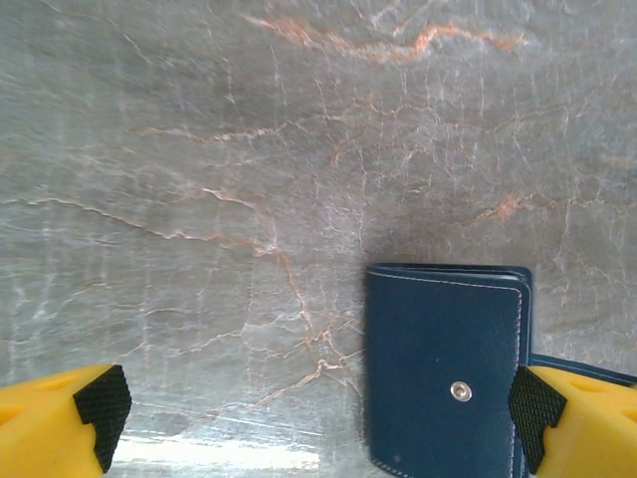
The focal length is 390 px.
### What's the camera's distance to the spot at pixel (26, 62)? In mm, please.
~141 mm

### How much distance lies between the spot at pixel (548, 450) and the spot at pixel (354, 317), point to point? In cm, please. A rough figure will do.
~13 cm

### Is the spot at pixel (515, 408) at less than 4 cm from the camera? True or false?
false

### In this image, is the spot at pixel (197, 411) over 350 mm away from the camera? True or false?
false

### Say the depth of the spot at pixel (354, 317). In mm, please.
~205 mm

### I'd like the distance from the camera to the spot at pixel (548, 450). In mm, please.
~80 mm

